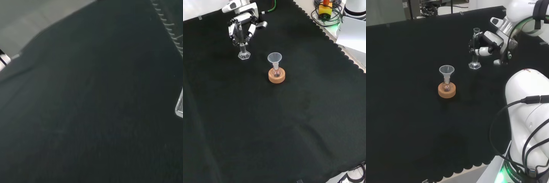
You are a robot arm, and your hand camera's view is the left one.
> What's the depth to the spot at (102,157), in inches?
Approximately 9.7 in.
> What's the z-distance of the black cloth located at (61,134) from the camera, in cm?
Depth: 32.4 cm.
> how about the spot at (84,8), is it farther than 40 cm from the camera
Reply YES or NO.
YES.
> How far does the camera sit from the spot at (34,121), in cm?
Approximately 39.7 cm.
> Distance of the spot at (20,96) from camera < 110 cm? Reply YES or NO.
YES.
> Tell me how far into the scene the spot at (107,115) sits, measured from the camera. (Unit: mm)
About 299 mm.
